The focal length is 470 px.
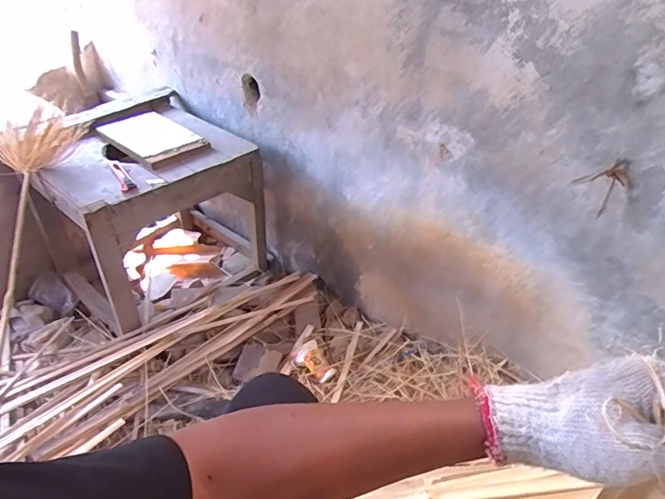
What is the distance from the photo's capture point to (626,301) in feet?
2.565

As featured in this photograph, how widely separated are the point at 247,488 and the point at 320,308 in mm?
993

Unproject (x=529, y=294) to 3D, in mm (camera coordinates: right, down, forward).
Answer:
(381, 87, 914)

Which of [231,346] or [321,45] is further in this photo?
[231,346]

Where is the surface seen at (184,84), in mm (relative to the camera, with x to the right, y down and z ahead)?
(-449, -498, 1426)

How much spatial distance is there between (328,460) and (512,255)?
0.685m

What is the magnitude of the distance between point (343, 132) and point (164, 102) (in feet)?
2.360

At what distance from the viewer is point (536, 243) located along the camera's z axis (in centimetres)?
84.7

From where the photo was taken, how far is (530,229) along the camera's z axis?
0.841 meters

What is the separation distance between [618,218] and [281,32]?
0.764m

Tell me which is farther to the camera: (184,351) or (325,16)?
(184,351)

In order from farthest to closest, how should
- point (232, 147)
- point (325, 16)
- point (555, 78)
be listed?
1. point (232, 147)
2. point (325, 16)
3. point (555, 78)

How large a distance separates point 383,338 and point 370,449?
2.914ft

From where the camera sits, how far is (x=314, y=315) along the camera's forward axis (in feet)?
4.211

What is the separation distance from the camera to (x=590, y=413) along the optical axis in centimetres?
27.2

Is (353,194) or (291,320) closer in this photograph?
(353,194)

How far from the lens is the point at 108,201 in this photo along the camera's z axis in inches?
39.72

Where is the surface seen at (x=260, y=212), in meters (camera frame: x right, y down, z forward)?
(-0.195, -0.101, 1.272)

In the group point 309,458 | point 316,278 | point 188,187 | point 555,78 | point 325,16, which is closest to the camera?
point 309,458

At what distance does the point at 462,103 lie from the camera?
809 mm

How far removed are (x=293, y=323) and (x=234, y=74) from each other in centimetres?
66.6

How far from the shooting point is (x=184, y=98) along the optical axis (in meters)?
1.422

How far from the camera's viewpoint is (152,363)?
3.775ft
